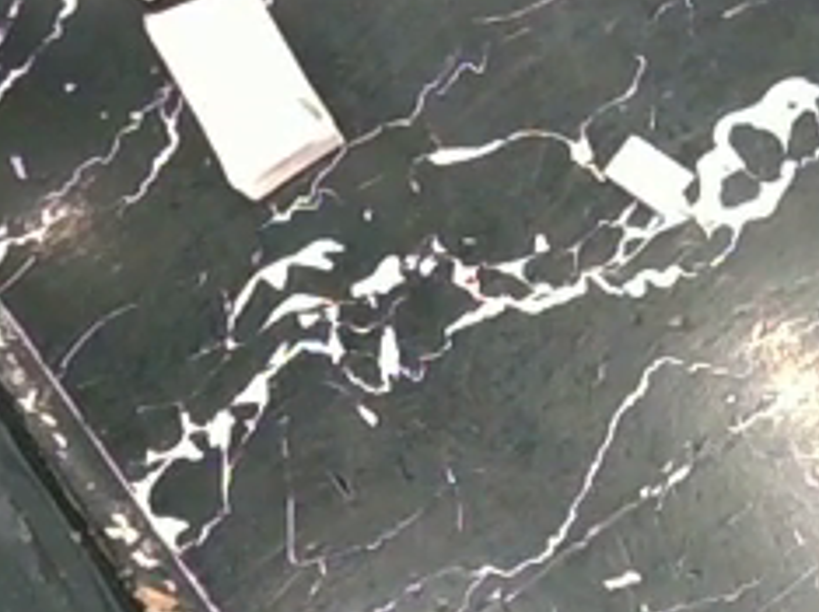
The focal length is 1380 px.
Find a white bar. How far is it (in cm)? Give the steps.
Location: (253, 103)
Endpoints: (198, 110), (293, 57)
Span in the image = sqrt((293 - 198)^2 + (110 - 57)^2) = 109 px
True span ≈ 2.8 cm
Distance = focal length * true span / span in the image = 1380 * 2.8 / 109 = 35.4 cm
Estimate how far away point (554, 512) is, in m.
0.345
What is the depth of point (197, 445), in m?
0.367
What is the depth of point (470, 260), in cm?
35.4
